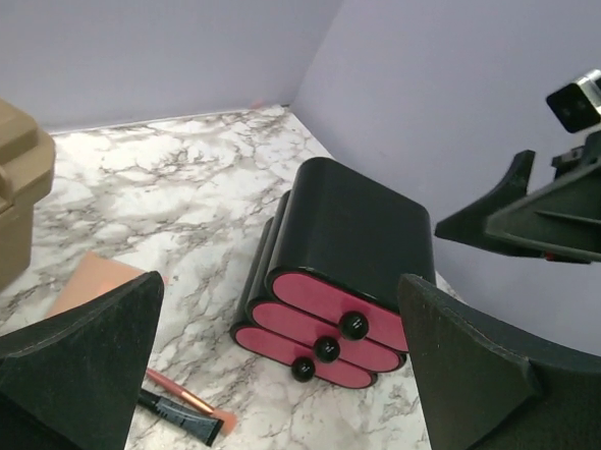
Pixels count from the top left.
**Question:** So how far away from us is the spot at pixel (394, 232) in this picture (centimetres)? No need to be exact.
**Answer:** Close to 47 cm.

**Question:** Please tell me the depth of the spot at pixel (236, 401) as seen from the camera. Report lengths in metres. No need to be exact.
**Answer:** Maybe 0.45 m.

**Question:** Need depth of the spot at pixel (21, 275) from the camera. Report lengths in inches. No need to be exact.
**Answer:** The spot at pixel (21, 275) sits about 17 in away.

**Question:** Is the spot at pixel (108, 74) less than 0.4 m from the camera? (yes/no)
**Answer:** No.

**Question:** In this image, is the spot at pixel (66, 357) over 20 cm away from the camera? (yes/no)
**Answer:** No.

